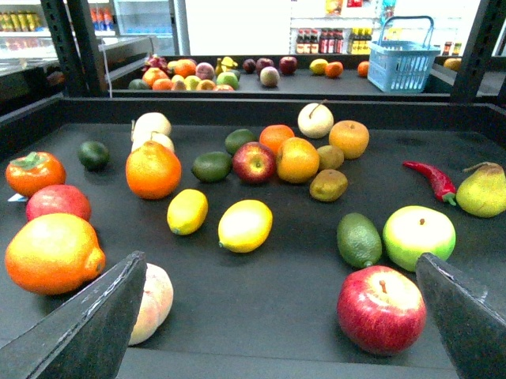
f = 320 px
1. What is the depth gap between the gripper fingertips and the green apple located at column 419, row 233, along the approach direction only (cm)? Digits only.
24
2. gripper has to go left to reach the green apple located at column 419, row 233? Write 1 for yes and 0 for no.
0
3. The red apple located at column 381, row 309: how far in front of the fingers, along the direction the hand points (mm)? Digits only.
117
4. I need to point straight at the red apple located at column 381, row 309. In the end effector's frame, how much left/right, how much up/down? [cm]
right: 11; down: 16
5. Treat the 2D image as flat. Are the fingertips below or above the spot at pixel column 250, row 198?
below
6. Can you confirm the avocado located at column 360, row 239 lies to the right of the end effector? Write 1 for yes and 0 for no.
1
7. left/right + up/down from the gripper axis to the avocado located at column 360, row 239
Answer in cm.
right: 13; down: 19
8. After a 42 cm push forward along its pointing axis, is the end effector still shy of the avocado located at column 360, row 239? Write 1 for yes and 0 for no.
0
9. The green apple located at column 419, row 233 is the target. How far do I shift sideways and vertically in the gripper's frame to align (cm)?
right: 20; down: 17
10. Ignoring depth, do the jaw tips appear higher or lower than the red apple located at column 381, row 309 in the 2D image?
higher
